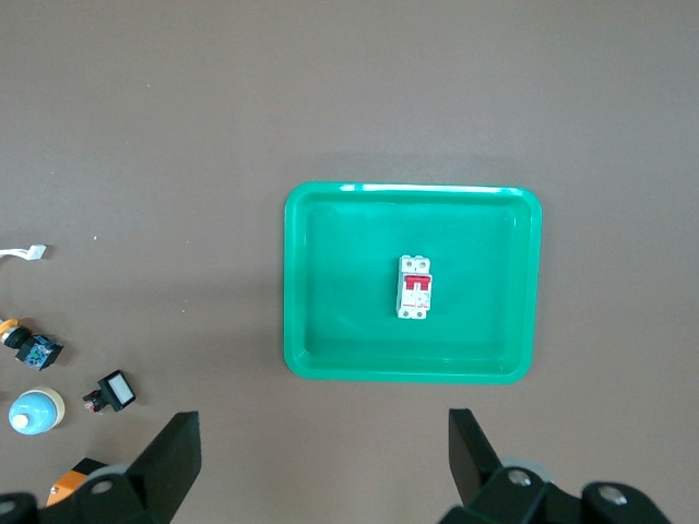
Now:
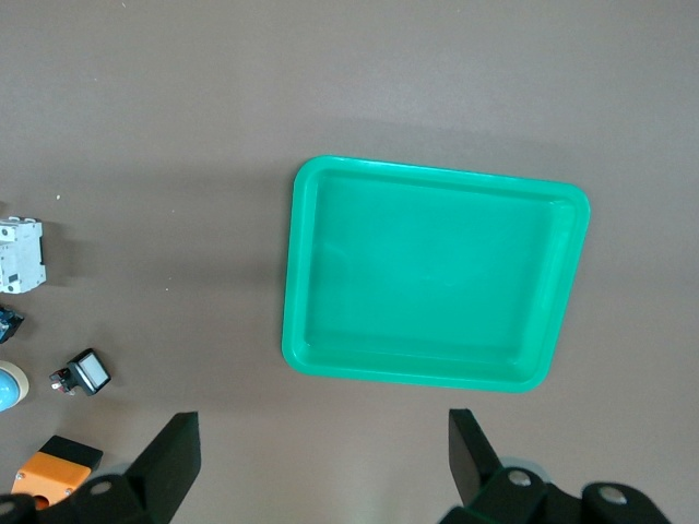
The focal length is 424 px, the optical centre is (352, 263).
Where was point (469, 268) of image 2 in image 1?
[444, 270]
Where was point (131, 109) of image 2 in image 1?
[153, 162]
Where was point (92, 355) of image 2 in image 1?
[119, 375]
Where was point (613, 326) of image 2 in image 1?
[587, 316]
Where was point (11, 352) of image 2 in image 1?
[51, 377]
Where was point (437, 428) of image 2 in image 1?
[436, 429]
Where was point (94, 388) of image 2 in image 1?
[121, 404]
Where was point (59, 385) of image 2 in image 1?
[91, 405]
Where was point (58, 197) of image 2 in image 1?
[95, 237]
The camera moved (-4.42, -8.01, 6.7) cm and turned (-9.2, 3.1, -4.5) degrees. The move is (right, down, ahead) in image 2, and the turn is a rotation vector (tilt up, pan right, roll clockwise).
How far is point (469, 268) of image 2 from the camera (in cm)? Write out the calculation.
Match in image 1: (444, 270)
Lens distortion: small
With the camera's turn undone = (444, 270) rotated by (9.2, -3.1, 4.5) degrees = (423, 208)
Shift in y = 208 - 268 = -60 px
Pixels from centre = 208 - 263 = -55 px
Depth = (focal length * move down - pixels from centre * move ahead) / shift = (424 * (-8.01) - (-55) * 6.7) / (-60) = (-3396.24 - (-368.5)) / (-60) = -3027.74 / (-60) = 50.5 cm
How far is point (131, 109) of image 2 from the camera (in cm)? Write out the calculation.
Match in image 1: (153, 162)
Lens distortion: small
With the camera's turn undone = (153, 162) rotated by (9.2, -3.1, 4.5) degrees = (124, 64)
Shift in y = 64 - 109 = -45 px
Pixels from centre = 64 - 263 = -199 px
Depth = (focal length * move down - pixels from centre * move ahead) / shift = (424 * (-8.01) - (-199) * 6.7) / (-45) = (-3396.24 - (-1333.3)) / (-45) = -2062.94 / (-45) = 45.8 cm
